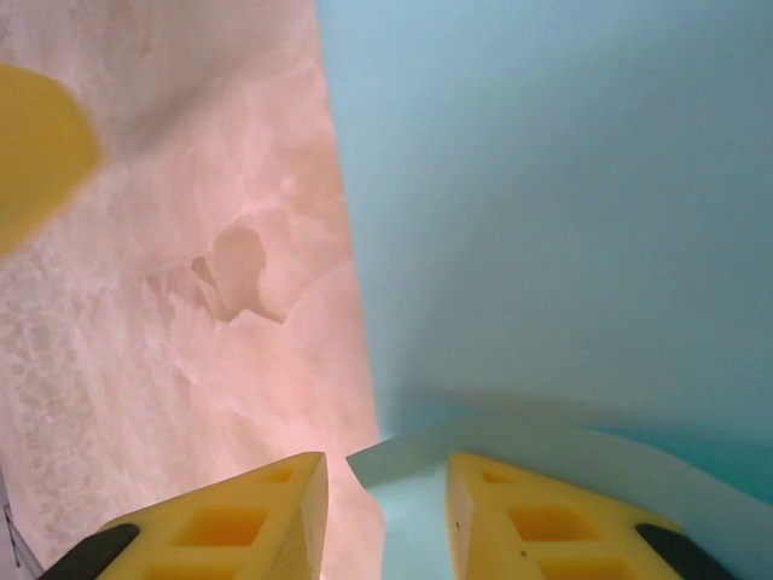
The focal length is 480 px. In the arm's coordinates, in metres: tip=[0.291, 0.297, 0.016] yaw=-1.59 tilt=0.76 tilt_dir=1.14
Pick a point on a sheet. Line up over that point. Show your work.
Sheet: at (542, 218)
Where the gripper would land: (402, 467)
Gap right in the picture ≈ 0.025 m
Gap up in the picture ≈ 0.049 m
Picture right, in the arm's axes = (cos(yaw), sin(yaw)) = (cos(-1.59), sin(-1.59)) = (-0.019, -1.000)
Picture up, in the arm's axes = (-sin(yaw), cos(yaw)) = (1.000, -0.019)
Move = gap right × picture right + gap up × picture up = 0.025 × (-0.019, -1.000) + 0.049 × (1.000, -0.019) = (0.049, -0.026) m
Goal = tip + move = (0.291, 0.297) + (0.049, -0.026) = (0.340, 0.271) m
Length of the move = √(0.049² + (-0.026)²) = 0.055 m
Already lined up (within 0.02 m)? 0.055 ≥ 0.02, so no
